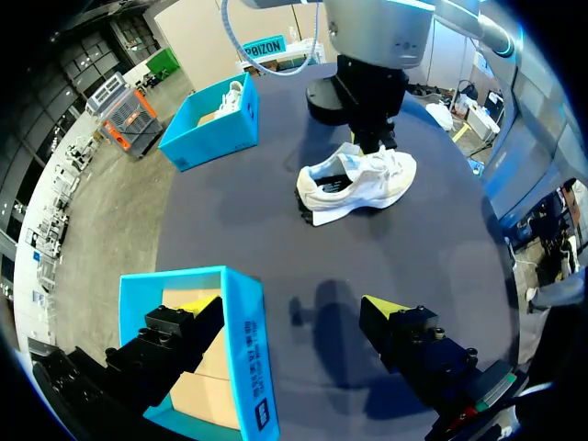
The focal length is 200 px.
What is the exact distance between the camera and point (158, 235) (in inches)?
60.68

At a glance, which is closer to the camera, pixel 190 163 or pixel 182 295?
pixel 182 295

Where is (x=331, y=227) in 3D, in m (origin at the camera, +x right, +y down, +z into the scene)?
(0.081, 0.005, 0.401)

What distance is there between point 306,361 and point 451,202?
1.584 feet

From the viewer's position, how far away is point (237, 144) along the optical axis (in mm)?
546

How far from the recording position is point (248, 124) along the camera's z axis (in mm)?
497

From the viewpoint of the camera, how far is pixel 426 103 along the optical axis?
1590mm

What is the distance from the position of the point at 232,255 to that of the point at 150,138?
3315 millimetres

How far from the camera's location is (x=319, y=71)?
757mm

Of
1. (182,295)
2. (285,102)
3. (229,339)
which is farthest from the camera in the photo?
(285,102)

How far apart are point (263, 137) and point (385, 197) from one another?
420mm

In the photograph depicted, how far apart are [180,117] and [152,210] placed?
5.218ft

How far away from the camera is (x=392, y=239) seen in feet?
1.184

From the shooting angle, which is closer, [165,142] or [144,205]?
[165,142]

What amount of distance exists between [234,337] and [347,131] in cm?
57.1

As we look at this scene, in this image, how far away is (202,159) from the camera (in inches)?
22.50

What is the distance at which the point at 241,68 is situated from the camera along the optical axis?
1.326 meters

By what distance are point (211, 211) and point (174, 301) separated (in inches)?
10.14

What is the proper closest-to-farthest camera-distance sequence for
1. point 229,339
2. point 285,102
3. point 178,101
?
point 229,339
point 285,102
point 178,101

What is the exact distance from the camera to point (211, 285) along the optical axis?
0.346m

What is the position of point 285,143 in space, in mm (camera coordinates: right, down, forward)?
(-21, -240, 538)

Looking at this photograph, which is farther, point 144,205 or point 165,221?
point 144,205

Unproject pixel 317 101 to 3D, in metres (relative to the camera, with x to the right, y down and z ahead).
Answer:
(0.028, -0.138, 0.184)
